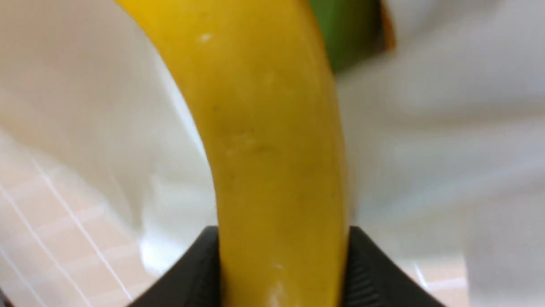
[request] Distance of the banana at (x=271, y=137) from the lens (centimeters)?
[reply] Roughly 7.9 cm.
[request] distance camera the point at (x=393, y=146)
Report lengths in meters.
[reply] It's about 0.215 m away.
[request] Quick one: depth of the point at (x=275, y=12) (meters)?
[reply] Maybe 0.075 m.
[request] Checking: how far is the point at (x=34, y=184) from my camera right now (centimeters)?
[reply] I'd say 32.8 cm.
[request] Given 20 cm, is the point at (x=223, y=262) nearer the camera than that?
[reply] Yes
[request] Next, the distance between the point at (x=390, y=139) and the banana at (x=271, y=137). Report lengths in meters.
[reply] 0.148 m or so.
